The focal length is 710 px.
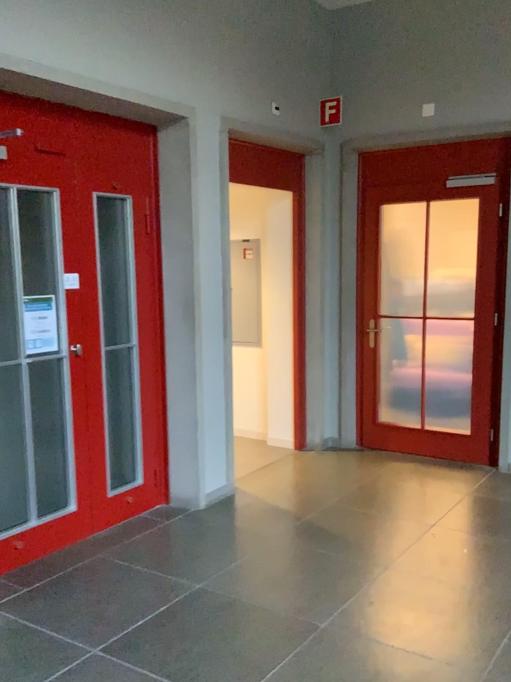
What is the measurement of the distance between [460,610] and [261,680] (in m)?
1.02

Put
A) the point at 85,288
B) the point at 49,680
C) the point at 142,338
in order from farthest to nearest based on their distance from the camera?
the point at 142,338
the point at 85,288
the point at 49,680

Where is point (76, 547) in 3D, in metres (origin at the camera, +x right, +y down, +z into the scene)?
(-0.99, 1.14, 3.87)

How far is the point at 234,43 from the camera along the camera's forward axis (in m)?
4.63

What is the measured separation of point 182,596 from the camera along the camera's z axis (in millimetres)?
3258

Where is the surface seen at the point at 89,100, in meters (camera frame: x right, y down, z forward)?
(-0.85, -1.23, 3.66)

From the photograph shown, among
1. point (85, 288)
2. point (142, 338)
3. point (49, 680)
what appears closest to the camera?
point (49, 680)

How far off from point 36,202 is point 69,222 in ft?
0.76

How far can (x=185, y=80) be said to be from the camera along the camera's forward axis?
4.19 metres

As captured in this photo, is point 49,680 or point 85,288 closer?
point 49,680

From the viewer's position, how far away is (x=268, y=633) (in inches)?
116

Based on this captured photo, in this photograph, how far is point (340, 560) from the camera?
144 inches

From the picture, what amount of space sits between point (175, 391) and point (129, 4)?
2.20 m

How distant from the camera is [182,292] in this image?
14.4 ft

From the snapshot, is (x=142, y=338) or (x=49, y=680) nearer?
(x=49, y=680)

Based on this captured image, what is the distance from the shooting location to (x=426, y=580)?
11.2 feet

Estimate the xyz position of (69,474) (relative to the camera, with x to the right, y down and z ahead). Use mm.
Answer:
(-1039, 745, 3924)

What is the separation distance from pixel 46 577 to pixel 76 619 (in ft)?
1.61

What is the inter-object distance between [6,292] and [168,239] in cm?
111

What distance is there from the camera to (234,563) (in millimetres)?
3623

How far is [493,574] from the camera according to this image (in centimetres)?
347

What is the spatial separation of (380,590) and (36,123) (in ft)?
9.38
